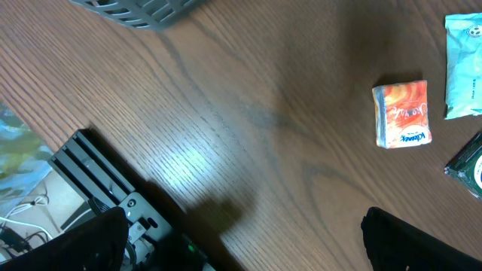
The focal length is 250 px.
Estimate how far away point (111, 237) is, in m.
0.08
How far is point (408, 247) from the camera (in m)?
0.07
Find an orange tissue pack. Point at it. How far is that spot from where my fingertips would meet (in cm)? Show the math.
Where the fingertips would meet: pixel (240, 222), depth ≈ 9.5 cm
Orange tissue pack: pixel (401, 98), depth ≈ 27.1 cm
Forward = object depth - fingertip depth = 27.1 - 9.5 = 17.6 cm
Right of the fingertips ≈ 17.8 cm
Down from the fingertips ≈ -7.5 cm
Straight-line distance = sqrt(forward^2 + right^2 + down^2) = sqrt(17.6^2 + 17.8^2 + (-7.5)^2) = 26.1 cm
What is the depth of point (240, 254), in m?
0.32
